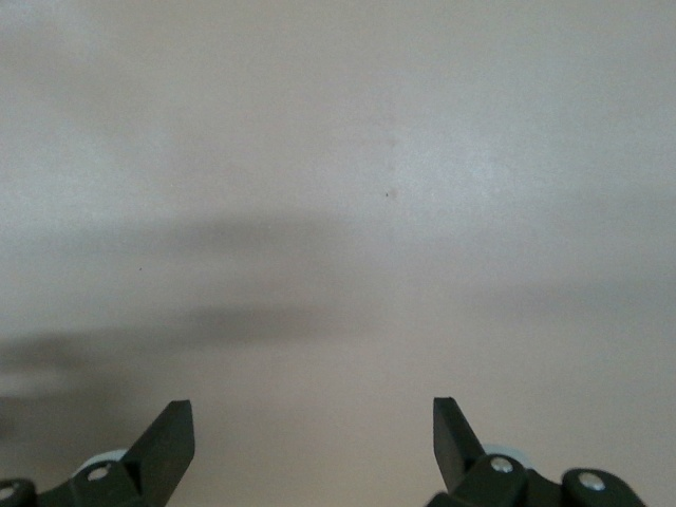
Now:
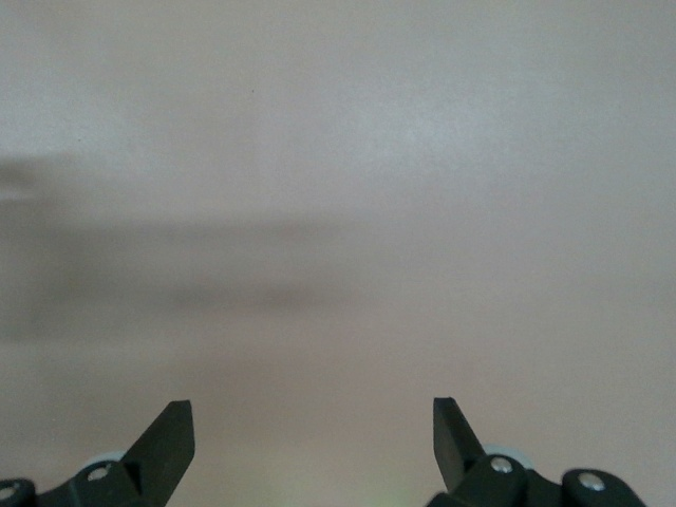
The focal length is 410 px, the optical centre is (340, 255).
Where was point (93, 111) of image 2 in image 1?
[164, 229]
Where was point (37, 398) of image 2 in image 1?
out of view
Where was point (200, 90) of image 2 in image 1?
[315, 195]
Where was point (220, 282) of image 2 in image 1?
[339, 450]
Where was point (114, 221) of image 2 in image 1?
[191, 375]
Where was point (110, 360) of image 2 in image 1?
out of view
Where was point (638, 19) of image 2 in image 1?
out of view
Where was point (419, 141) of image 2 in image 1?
[614, 250]
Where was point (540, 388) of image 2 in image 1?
out of view
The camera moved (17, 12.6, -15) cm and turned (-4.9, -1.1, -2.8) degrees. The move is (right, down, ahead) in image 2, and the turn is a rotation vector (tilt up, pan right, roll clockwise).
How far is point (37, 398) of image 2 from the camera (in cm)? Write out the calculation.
Same point in image 1: out of view, so can't triangulate
Estimated depth ≈ 63.0 cm
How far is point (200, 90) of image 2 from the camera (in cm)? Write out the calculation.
Same point in image 1: (315, 195)
Lens distortion: small
With the camera's turn undone = (315, 195) rotated by (4.9, 1.1, 2.8) degrees = (326, 158)
Shift in x = 326 - 200 = 126 px
Pixels from centre = 326 - 340 = -14 px
Depth = (focal length × move right - pixels from centre × move ahead) / shift = (410 × 17 - (-14) × (-15)) / 126 = (6970 - 210) / 126 = 6760 / 126 = 53.7 cm
